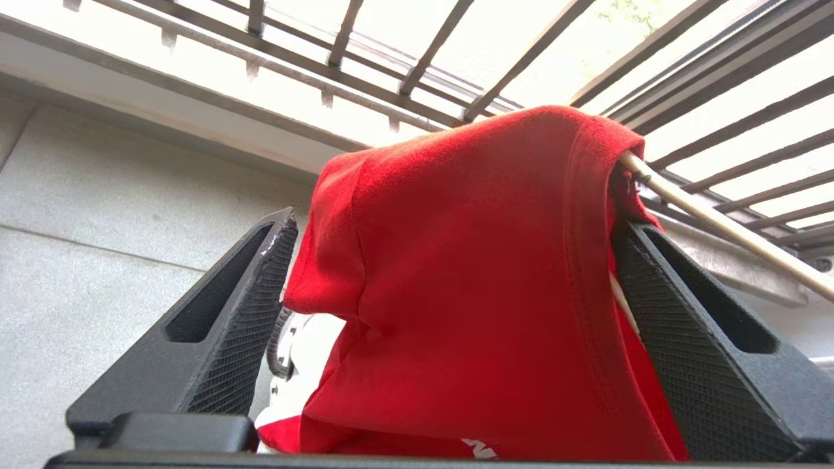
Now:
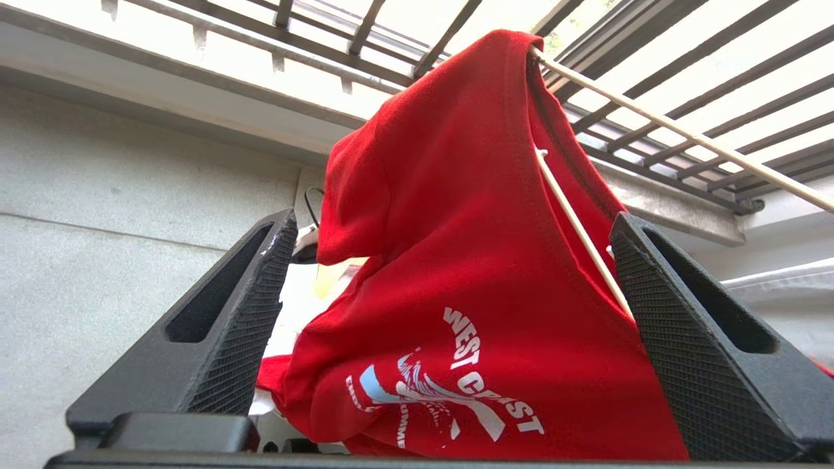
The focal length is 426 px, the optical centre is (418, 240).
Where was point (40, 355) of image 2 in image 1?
[68, 381]
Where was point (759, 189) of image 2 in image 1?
[827, 249]
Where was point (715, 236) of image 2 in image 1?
[773, 296]
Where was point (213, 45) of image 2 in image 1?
[265, 80]
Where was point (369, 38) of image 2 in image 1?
[422, 79]
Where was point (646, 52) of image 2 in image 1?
[715, 105]
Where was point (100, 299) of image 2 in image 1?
[131, 327]
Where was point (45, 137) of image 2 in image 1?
[96, 162]
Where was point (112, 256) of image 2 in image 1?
[147, 284]
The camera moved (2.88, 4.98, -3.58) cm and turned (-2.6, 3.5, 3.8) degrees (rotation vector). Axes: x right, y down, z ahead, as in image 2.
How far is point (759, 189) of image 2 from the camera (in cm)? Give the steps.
Match in image 1: (827, 249)
Lens distortion: small
Without the rotation = (827, 249) rotated by (2.6, -3.5, -3.8) degrees = (779, 205)
Disparity in x = 779 - 759 = 20 px
Pixels from centre = 779 - 418 = 361 px
Depth = (focal length · move right - pixels from centre · move ahead) / disparity = (426 · 2.88 - 361 · (-3.58)) / 20 = (1226.88 - (-1292.38)) / 20 = 2519.26 / 20 = 126.0 cm
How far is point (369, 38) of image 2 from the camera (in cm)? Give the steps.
Match in image 1: (422, 79)
Lens distortion: small
Without the rotation = (422, 79) rotated by (2.6, -3.5, -3.8) degrees = (384, 57)
Disparity in y = 57 - 38 = 19 px
Pixels from centre = 57 - 240 = -183 px
Depth = (focal length · move down - pixels from centre · move ahead) / disparity = (426 · 4.98 - (-183) · (-3.58)) / 19 = (2121.48 - 655.14) / 19 = 1466.34 / 19 = 77.2 cm
